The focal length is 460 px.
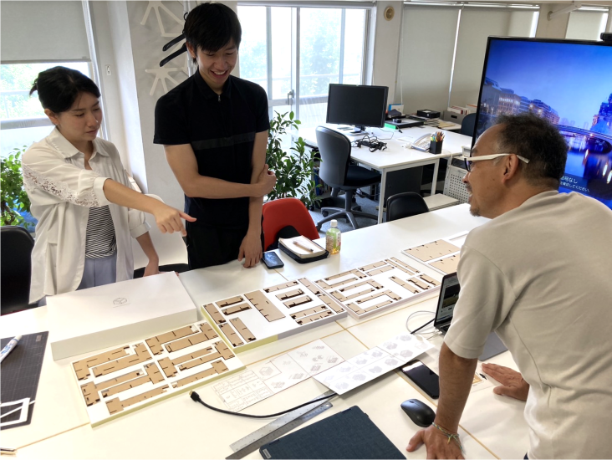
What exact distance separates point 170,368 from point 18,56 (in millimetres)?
3400

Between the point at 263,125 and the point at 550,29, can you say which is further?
the point at 550,29

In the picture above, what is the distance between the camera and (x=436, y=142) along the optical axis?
4039mm

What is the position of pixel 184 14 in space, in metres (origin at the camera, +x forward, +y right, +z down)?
(3.34, -0.88, -1.56)

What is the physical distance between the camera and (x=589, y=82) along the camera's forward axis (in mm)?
2055

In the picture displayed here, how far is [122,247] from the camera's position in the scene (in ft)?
6.08

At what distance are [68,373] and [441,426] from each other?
107cm

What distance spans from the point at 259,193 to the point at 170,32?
7.69ft

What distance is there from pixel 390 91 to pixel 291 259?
4.14m

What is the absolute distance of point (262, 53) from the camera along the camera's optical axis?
4.69 m

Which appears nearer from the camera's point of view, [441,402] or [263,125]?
[441,402]

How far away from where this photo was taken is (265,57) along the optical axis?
15.5 feet

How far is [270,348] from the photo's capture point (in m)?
1.50

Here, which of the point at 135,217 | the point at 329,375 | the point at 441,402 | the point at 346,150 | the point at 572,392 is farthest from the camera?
the point at 346,150

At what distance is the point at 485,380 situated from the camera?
1.39 metres

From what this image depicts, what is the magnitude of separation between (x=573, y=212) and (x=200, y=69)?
1357 mm

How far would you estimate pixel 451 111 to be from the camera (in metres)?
5.91

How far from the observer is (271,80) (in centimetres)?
485

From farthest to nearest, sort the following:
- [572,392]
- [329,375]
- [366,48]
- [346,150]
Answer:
[366,48]
[346,150]
[329,375]
[572,392]

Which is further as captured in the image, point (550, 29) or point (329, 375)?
point (550, 29)

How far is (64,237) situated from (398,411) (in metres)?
1.30

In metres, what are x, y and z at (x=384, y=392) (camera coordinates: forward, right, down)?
(1.33, 0.23, 0.47)

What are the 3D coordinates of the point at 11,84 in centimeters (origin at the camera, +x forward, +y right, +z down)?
(367, -235, -116)
